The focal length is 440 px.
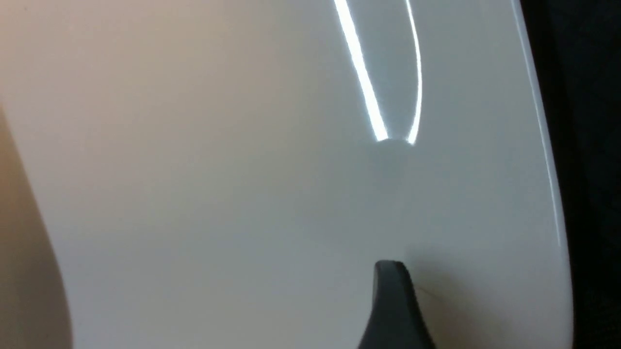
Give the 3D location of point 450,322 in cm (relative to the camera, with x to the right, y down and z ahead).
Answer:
(4.0, 4.1, 12.8)

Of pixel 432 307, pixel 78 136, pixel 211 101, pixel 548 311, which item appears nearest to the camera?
pixel 548 311

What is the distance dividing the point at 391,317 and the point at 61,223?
152mm

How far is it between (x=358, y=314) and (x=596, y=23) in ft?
0.334

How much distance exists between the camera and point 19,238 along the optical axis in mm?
192

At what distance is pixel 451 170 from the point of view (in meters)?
0.123

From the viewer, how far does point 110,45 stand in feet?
0.526

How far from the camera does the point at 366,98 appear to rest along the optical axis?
13.1 cm

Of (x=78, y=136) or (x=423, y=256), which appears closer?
(x=423, y=256)

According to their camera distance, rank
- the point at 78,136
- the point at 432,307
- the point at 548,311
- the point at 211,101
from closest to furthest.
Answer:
the point at 548,311
the point at 432,307
the point at 211,101
the point at 78,136

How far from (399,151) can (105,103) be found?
11.2cm

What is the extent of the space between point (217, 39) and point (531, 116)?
0.322 ft

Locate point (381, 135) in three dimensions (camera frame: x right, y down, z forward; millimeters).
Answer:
(21, -13, 131)

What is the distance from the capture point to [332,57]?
133mm

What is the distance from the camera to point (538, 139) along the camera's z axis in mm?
112

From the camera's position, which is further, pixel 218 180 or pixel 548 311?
pixel 218 180

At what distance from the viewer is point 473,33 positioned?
0.381ft

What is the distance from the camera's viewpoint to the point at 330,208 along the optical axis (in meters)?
0.140

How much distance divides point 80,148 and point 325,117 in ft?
0.333

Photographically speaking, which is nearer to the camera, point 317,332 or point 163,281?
point 317,332

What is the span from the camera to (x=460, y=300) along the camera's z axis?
4.96 inches

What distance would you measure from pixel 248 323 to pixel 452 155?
0.303ft

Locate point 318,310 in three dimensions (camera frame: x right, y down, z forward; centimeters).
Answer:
(0.2, 4.4, 14.6)
